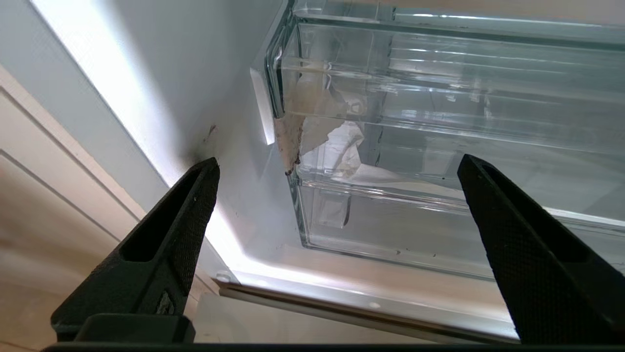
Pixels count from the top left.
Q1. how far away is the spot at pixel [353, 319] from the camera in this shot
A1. 9.0 in

